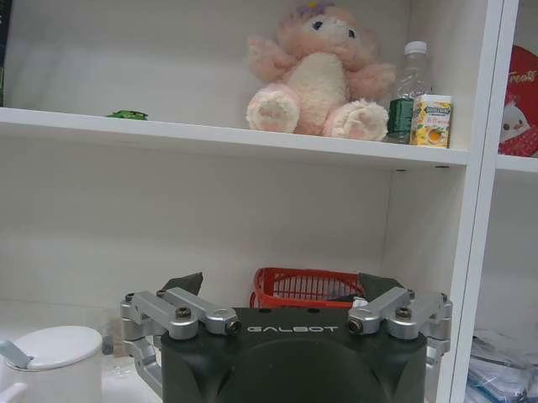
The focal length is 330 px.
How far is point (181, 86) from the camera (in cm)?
63.1
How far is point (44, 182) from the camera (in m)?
0.639
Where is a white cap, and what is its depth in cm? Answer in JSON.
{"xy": [417, 46], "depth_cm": 50.8}
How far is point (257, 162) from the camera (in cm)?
64.3
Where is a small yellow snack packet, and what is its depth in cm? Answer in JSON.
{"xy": [432, 109], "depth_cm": 45.2}
